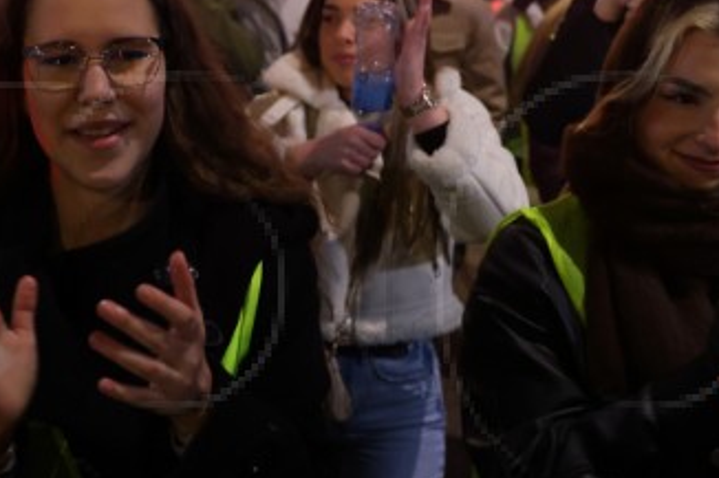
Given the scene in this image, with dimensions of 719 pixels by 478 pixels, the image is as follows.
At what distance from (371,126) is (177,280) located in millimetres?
582

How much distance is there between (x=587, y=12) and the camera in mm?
2017

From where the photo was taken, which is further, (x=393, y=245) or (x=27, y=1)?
(x=393, y=245)

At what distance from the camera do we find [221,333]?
1.67 m

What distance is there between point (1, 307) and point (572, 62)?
890 millimetres

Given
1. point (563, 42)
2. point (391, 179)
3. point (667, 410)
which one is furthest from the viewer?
point (391, 179)

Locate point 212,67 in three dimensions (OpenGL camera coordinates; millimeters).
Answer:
(-202, 238, -1779)

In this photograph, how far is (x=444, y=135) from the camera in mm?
2368

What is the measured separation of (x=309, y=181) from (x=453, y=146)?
472 millimetres

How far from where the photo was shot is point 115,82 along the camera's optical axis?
1.63m

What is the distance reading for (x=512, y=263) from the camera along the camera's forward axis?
1.76 metres

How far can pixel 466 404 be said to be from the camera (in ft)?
6.06

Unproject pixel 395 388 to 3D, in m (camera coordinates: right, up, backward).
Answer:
(0.07, -0.31, -2.74)

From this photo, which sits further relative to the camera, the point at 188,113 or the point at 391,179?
the point at 391,179

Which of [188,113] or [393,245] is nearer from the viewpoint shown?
[188,113]

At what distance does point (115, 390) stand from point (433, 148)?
1034 millimetres

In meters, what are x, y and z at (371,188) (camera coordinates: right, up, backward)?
(0.02, 0.10, -2.49)

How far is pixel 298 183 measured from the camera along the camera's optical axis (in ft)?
6.09

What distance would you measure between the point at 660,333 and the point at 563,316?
0.12 metres

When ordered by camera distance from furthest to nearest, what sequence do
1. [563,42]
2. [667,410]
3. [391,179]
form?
[391,179] → [563,42] → [667,410]

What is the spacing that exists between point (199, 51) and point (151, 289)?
18.3 inches

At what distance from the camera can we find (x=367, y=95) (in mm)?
1925

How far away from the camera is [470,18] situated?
4198 mm
